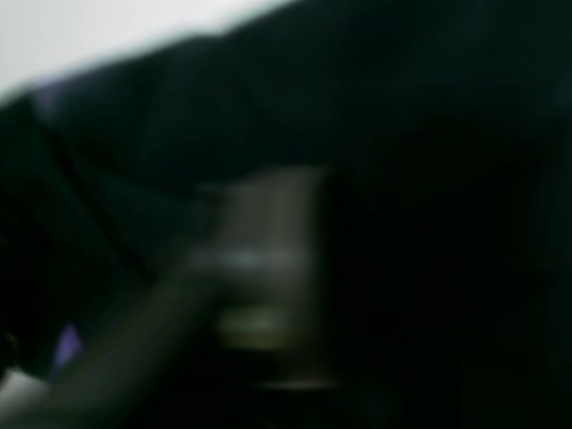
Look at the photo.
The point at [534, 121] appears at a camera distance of 98 mm.
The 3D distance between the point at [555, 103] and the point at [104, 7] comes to 226 mm.
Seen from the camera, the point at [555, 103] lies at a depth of 96 mm.
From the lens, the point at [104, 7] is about 263 mm away.
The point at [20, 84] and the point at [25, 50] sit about 20 mm from each other.
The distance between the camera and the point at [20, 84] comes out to 335 mm.
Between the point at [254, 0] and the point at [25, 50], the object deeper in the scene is the point at [25, 50].
